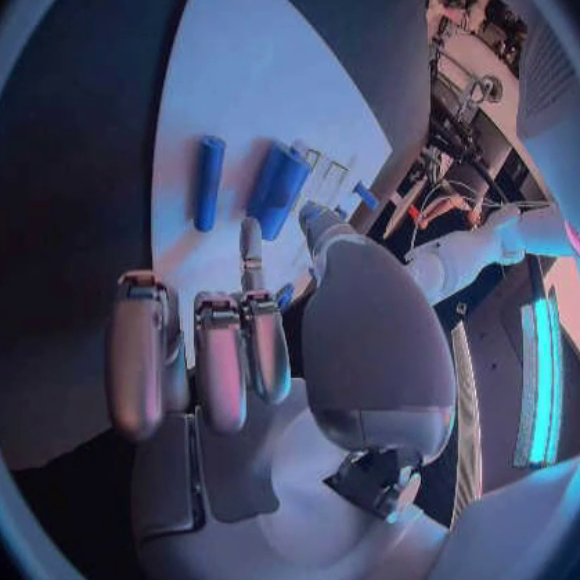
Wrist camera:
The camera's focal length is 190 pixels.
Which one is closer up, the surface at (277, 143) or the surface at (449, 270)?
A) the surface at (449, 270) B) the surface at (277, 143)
B
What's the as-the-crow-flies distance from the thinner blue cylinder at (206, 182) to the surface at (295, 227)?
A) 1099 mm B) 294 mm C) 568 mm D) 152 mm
D
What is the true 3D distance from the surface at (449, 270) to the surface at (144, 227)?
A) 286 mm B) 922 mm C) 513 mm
C
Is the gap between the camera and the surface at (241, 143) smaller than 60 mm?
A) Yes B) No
B
